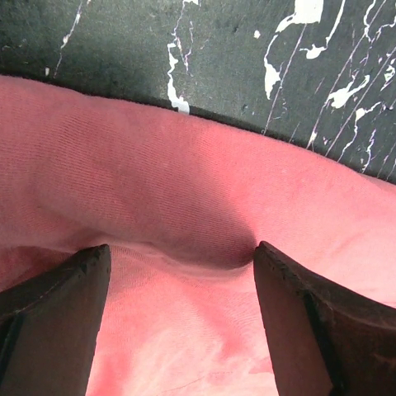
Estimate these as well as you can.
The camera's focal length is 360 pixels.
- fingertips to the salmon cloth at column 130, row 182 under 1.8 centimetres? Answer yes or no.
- No.
